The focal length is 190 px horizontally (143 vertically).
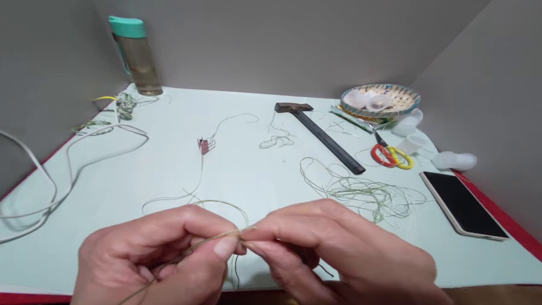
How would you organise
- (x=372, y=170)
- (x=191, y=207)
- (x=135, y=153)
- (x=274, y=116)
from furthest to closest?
(x=274, y=116) → (x=372, y=170) → (x=135, y=153) → (x=191, y=207)

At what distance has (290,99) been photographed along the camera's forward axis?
0.616 metres

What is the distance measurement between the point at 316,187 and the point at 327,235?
0.264 meters

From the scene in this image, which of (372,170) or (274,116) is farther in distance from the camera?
(274,116)

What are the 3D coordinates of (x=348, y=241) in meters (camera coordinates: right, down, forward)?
(0.031, 0.048, 0.074)

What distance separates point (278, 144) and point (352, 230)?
13.46 inches

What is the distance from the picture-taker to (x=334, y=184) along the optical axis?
0.348 m

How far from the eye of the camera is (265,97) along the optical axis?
23.92 inches

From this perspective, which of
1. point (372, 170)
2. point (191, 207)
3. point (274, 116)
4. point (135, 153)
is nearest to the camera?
point (191, 207)

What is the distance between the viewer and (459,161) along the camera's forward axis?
1.429 feet

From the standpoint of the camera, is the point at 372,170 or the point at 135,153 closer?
the point at 135,153

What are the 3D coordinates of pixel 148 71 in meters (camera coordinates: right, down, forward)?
(-0.295, -0.253, 0.475)

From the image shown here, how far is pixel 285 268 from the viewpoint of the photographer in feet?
0.263

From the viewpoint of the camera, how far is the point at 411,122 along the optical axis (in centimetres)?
54.0

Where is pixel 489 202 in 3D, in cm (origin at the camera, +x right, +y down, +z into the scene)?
(42.7, 13.4, 40.5)

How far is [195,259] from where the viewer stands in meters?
0.071

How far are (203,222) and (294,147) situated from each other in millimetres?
349

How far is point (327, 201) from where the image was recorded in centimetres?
9.5

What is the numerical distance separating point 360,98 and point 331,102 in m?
0.107

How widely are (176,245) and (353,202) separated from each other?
0.302 m

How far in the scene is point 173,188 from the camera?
27.3 centimetres

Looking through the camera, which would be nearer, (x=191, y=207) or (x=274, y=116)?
(x=191, y=207)

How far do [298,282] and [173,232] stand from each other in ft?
0.217
